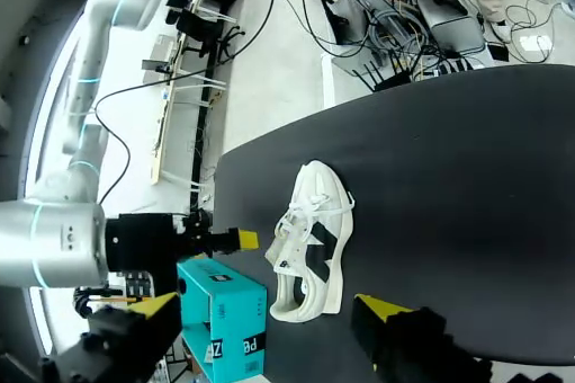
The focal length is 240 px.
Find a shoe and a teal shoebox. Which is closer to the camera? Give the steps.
Shoe: at (323, 193), depth: about 38.2 cm
Teal shoebox: at (221, 302), depth: about 51.9 cm
Depths: 38.2 < 51.9
Closer to the camera: shoe
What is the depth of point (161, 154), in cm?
255.4
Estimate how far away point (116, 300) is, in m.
2.238
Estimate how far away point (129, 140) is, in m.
2.805
